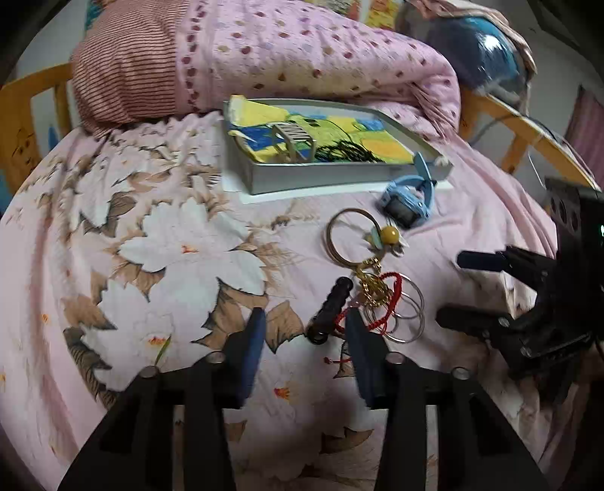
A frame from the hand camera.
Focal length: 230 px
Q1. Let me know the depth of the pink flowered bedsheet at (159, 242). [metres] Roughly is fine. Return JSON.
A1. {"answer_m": 0.16}

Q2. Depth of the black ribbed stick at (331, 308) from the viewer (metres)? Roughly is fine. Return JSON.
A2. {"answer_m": 0.15}

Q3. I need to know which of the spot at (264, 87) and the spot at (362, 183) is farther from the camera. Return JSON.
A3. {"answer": "spot at (264, 87)"}

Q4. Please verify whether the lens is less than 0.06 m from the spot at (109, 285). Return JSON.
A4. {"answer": false}

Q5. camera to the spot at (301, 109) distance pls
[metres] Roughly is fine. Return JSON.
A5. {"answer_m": 0.39}

